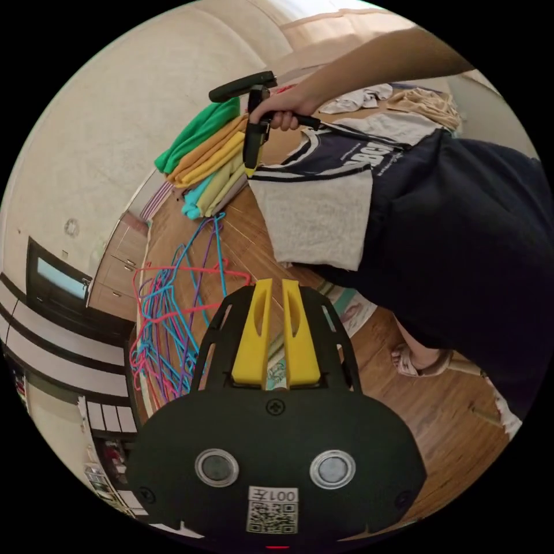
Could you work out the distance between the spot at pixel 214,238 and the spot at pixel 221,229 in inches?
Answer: About 1.2 inches, straight-line.
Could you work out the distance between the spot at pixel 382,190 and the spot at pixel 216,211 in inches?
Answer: About 16.8 inches, straight-line.
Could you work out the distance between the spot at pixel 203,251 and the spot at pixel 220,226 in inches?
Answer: About 3.2 inches, straight-line.
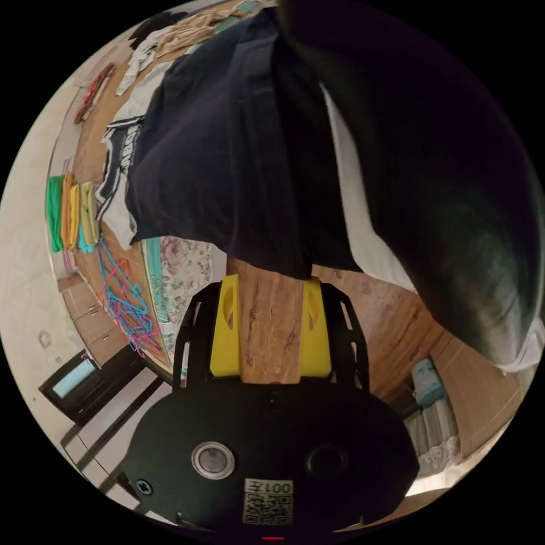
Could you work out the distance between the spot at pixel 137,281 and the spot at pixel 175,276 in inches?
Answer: About 5.3 inches, straight-line.
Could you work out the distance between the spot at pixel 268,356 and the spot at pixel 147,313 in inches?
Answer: About 38.3 inches, straight-line.
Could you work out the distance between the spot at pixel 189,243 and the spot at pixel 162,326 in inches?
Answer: About 11.4 inches, straight-line.
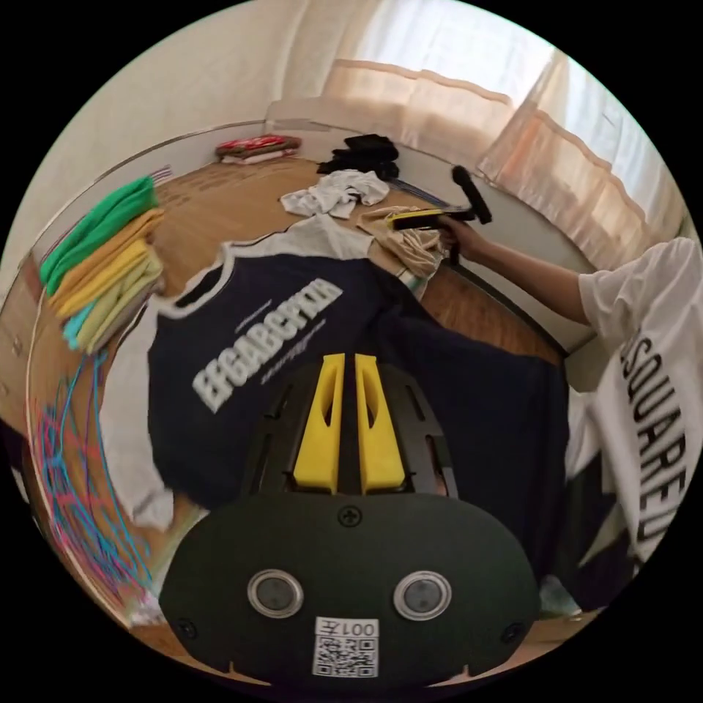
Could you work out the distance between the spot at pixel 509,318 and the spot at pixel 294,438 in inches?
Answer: About 80.8 inches, straight-line.
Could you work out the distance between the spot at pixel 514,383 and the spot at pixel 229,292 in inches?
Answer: About 20.9 inches, straight-line.
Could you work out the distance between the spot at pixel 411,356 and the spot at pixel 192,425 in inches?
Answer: About 13.2 inches, straight-line.
